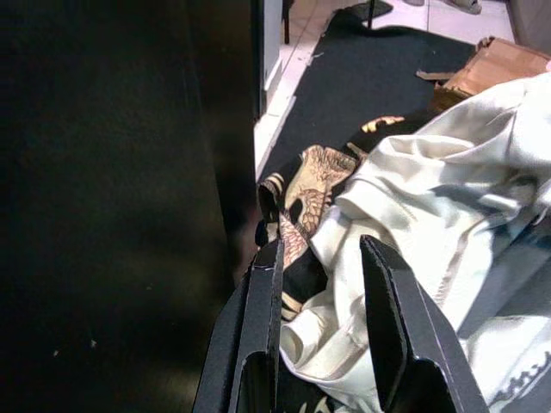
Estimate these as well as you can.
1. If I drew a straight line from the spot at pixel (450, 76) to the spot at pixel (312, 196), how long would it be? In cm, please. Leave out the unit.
124.2
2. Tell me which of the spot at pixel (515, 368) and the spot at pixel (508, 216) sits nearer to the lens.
spot at pixel (515, 368)
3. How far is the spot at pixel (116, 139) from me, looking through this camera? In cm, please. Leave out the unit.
12.5
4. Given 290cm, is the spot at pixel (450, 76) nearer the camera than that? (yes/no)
Yes
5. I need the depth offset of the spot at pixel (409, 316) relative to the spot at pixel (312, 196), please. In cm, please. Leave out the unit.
-27.9
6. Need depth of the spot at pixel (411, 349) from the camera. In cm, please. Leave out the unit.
6.9
